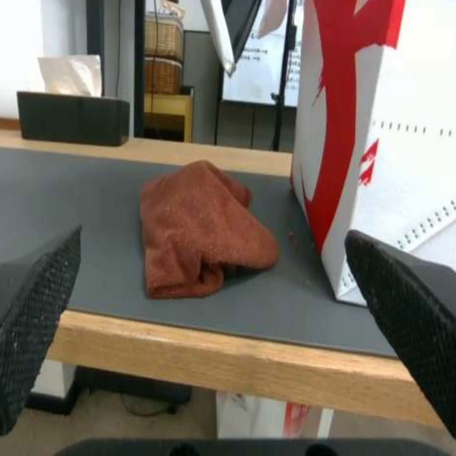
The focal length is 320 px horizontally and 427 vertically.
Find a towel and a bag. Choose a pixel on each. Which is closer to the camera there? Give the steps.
Towel: pixel (200, 230), depth ≈ 22.9 cm
Bag: pixel (396, 155), depth ≈ 20.4 cm
Compare the depths: 20.4 < 22.9
Closer to the camera: bag
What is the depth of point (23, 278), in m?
0.087
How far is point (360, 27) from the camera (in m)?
0.222
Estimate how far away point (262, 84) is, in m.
2.228
